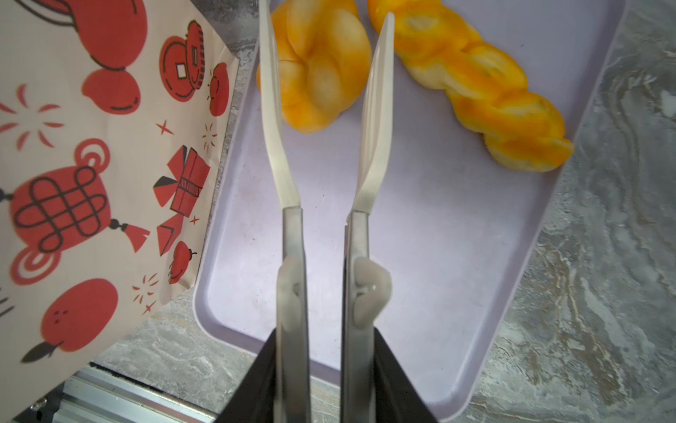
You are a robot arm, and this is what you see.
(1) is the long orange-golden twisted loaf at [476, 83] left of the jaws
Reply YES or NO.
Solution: NO
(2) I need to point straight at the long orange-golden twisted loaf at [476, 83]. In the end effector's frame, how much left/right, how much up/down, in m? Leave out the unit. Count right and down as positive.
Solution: 0.104, -0.086
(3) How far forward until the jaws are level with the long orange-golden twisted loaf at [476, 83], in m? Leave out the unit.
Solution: 0.135
